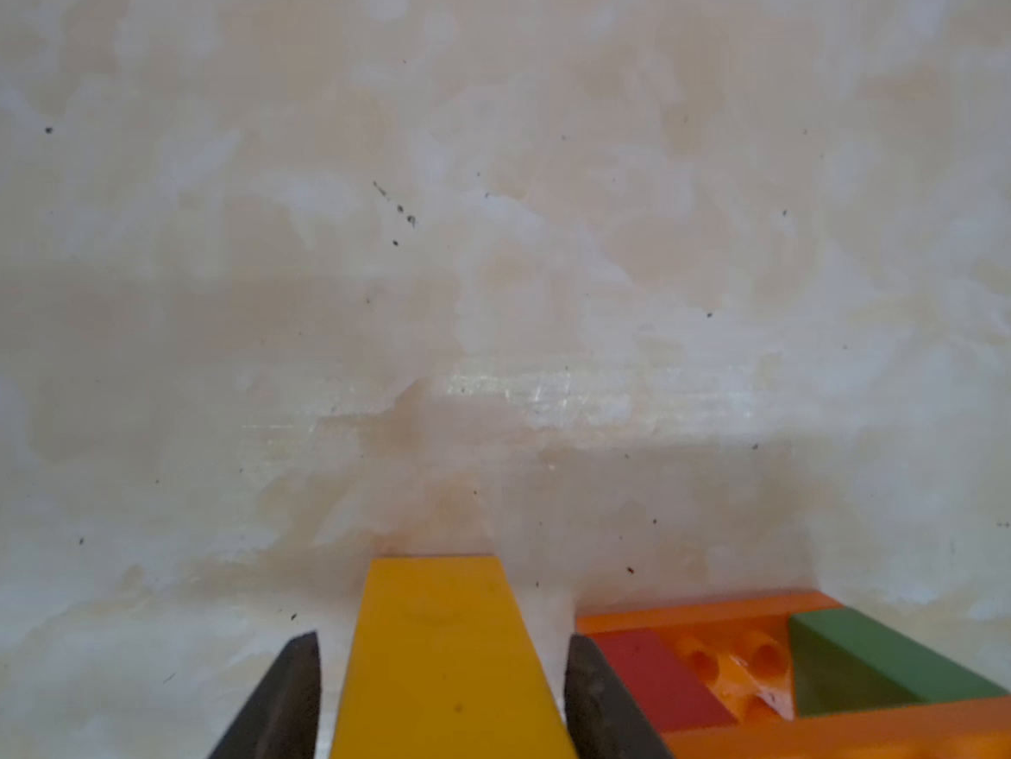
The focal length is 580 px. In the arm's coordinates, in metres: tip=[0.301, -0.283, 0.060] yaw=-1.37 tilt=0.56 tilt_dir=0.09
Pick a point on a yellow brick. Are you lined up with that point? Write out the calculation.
Yellow brick: pixel (451, 703)
Spot straight below the gripper: (442, 658)
Error right in the image ~ 0.000 m
Error up in the image ~ 0.001 m
Image right, in the arm's axes = (cos(yaw), sin(yaw)) = (cos(-1.37), sin(-1.37)) = (0.199, -0.980)
Image up, in the arm's axes = (-sin(yaw), cos(yaw)) = (0.980, 0.199)
Move = error right * image right + error up * image up = 0.000 * (0.199, -0.980) + 0.001 * (0.980, 0.199) = (0.001, 0.000) m
New position = tip + move = (0.301, -0.283) + (0.001, 0.000) = (0.302, -0.283) m
Length of the move = sqrt(0.001**2 + 0.000**2) = 0.001 m
Lined up (within 0.02 m)? 0.001 < 0.02, so yes
